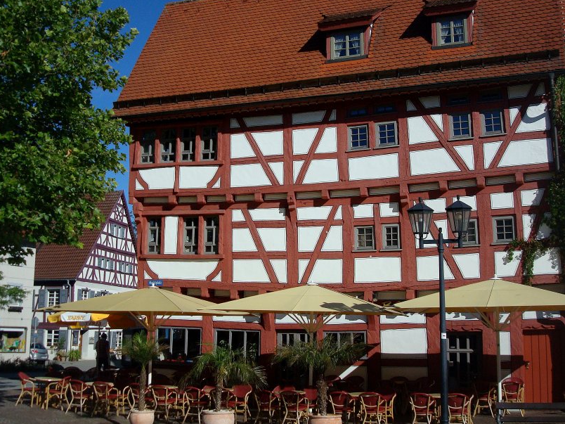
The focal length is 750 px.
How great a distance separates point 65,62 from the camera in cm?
1597

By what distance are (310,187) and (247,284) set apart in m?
3.07

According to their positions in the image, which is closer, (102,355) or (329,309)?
(329,309)

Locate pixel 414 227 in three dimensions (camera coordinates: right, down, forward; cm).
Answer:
(239, 28, 1371)

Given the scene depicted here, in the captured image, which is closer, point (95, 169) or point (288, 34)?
point (95, 169)

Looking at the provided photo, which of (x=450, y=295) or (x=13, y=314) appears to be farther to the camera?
(x=13, y=314)

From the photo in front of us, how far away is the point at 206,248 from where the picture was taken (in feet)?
68.3

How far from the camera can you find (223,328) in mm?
20410

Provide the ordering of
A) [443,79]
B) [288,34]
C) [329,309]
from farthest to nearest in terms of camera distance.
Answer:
1. [288,34]
2. [443,79]
3. [329,309]

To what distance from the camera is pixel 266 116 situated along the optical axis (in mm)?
20729

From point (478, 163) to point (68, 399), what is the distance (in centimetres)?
1137

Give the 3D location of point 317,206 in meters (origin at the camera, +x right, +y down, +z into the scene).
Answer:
(0.93, -0.15, 19.86)

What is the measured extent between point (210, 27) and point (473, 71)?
917cm

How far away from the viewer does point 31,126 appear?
52.4 ft

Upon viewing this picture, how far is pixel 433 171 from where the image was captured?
18949 mm

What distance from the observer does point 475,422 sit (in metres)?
16.2

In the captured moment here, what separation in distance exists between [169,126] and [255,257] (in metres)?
4.68

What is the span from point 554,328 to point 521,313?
0.88 m

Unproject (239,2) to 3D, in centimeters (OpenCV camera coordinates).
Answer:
(-140, -688, 2463)

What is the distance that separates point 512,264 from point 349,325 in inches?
168

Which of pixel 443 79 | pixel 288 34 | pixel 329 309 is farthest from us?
pixel 288 34

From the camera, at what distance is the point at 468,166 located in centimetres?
1864

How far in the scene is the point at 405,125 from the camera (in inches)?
764
